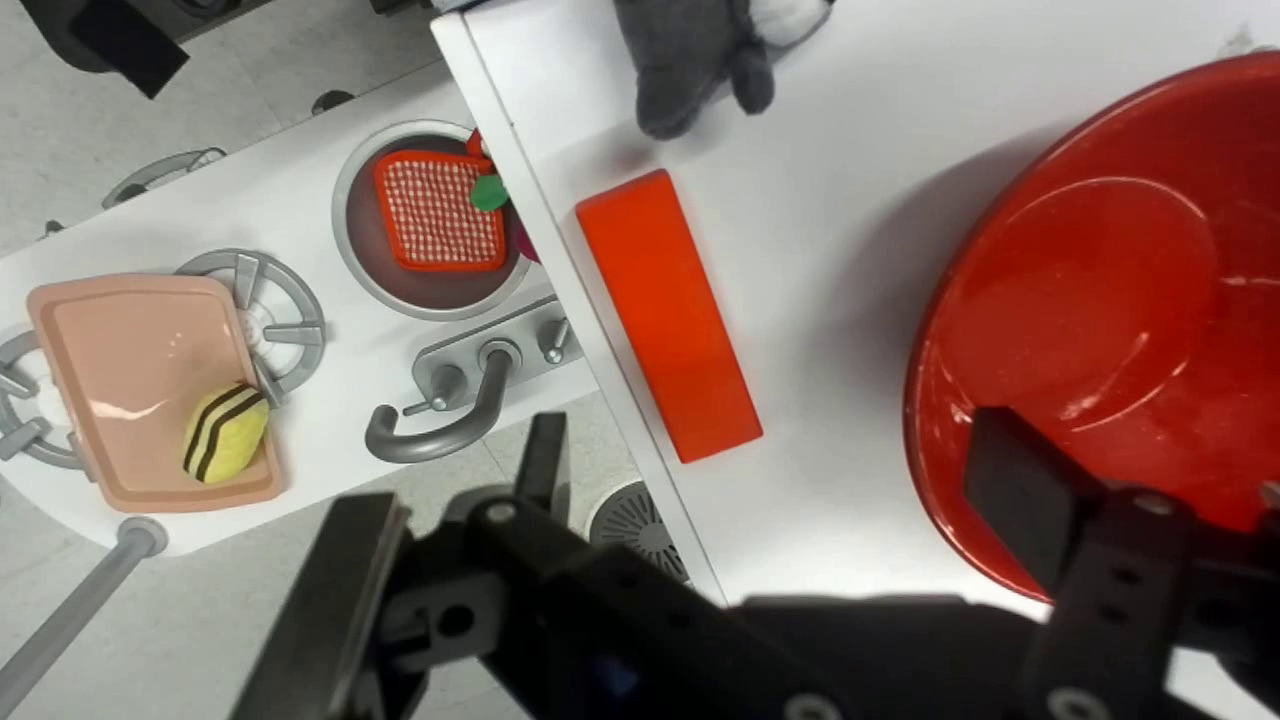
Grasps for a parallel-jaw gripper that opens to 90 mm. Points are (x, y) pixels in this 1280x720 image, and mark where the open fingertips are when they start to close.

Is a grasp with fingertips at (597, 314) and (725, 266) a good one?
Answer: Yes

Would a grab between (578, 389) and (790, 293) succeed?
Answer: Yes

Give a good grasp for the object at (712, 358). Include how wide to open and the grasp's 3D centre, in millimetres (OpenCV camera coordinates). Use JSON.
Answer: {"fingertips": [[598, 350], [750, 294]], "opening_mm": 52, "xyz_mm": [11, -12, 236]}

